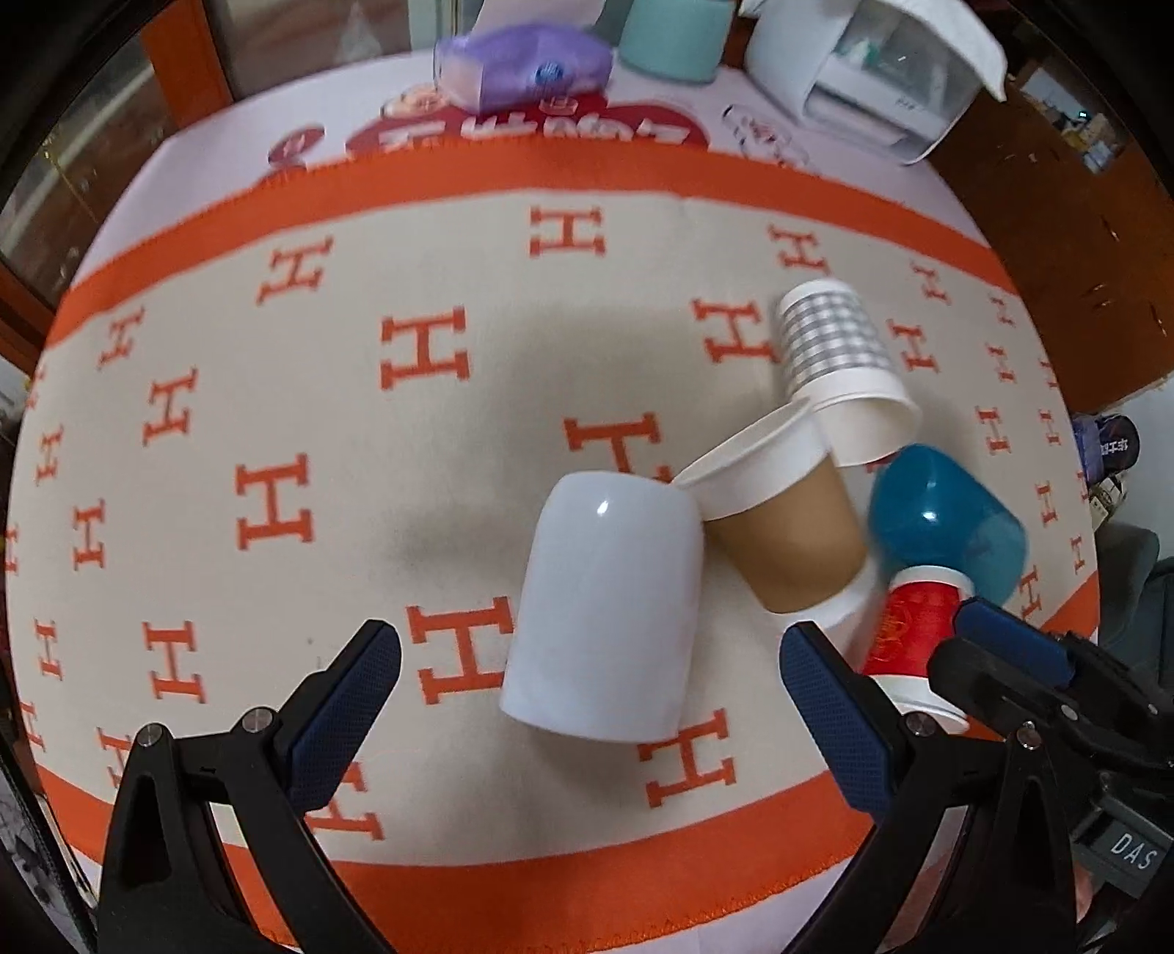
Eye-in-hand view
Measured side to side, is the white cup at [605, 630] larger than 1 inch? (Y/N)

Y

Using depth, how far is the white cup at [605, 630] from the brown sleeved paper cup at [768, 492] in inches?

2.9 inches

